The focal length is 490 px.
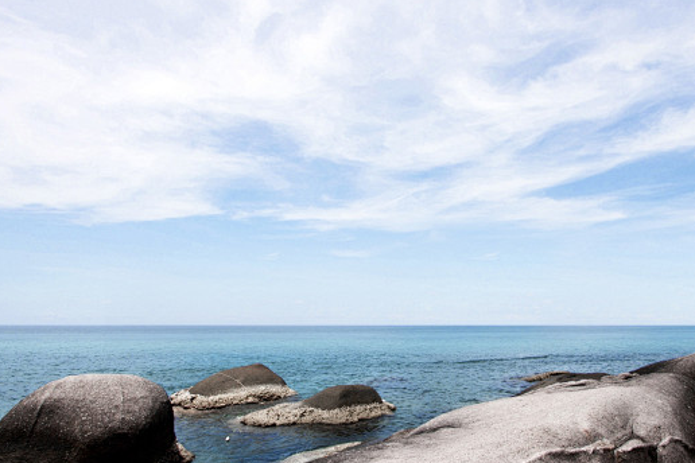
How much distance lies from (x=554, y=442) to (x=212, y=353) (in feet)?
254

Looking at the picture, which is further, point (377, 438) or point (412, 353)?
point (412, 353)

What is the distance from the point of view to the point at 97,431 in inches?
444

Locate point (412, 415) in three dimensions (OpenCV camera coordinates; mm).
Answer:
(3032, 8501, 22375)

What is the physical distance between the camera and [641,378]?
1273 cm

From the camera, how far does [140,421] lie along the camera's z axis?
1194 cm

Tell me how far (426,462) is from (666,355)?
245 feet

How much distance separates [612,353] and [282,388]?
64.2 meters

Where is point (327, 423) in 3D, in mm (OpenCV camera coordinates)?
(-746, 7771, 19840)

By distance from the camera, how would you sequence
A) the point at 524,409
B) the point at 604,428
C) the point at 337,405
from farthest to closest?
the point at 337,405
the point at 524,409
the point at 604,428

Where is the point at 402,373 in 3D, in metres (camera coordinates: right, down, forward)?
(4.92, 12.77, 43.51)

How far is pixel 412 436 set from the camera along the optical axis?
9499mm

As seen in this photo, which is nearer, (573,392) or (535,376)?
(573,392)

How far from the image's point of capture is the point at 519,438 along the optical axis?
303 inches

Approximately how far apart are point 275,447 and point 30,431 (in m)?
7.54

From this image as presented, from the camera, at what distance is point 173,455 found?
44.6 feet

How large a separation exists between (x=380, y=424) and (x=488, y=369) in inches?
1197

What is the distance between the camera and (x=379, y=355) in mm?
69445

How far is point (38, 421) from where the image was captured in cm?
1136

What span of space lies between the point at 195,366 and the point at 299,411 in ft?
118

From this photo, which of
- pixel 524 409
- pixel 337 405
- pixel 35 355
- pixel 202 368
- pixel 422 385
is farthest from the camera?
pixel 35 355

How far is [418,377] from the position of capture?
39568 millimetres

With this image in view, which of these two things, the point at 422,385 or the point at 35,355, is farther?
the point at 35,355
